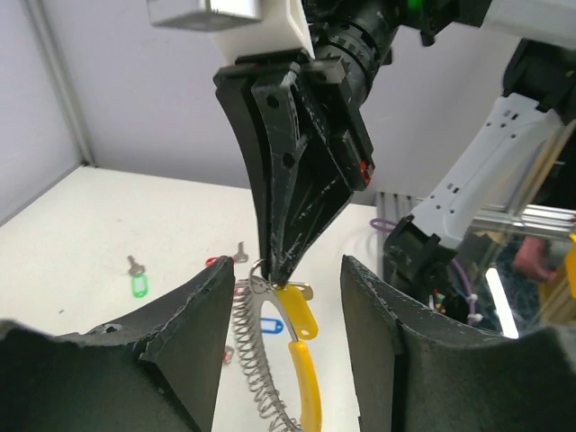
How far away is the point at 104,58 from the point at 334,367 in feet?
2.433

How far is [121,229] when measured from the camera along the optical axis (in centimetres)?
66.8

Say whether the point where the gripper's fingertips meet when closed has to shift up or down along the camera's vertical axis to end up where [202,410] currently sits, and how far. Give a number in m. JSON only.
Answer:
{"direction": "down", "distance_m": 0.035}

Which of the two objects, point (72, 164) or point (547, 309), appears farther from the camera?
point (72, 164)

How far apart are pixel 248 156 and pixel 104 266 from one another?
1.618 feet

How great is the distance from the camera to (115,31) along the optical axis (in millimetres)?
686

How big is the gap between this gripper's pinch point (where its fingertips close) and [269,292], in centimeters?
7.7

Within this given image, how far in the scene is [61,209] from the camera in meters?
0.708

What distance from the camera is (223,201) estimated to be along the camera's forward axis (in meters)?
0.752

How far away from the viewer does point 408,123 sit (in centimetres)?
70.4

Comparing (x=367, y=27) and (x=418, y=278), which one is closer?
(x=367, y=27)

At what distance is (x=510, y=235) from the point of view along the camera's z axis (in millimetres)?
712

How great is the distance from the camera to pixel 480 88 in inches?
25.01

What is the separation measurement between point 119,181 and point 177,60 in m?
0.298

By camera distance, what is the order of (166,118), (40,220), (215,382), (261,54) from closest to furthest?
(215,382) → (261,54) → (40,220) → (166,118)

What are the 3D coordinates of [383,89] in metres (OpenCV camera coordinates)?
(0.182, -0.248, 0.671)

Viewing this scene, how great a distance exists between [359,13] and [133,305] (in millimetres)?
493

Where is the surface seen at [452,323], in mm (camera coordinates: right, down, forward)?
(37, 24, 79)

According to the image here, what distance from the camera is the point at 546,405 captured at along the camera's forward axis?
3.5 centimetres

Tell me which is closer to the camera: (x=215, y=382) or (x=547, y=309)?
(x=215, y=382)

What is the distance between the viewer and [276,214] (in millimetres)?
208

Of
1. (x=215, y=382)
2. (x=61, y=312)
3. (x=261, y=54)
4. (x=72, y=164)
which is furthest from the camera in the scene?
(x=72, y=164)

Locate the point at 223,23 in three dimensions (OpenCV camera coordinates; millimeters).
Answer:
(-31, -94, 168)

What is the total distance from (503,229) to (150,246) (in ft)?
2.307

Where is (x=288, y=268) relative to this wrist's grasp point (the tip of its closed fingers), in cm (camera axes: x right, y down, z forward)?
(0.0, 1.3, 7.3)

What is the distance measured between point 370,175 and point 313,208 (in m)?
0.044

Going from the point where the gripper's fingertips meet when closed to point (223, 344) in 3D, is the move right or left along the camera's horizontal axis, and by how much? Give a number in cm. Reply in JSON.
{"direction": "left", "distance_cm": 2.3}
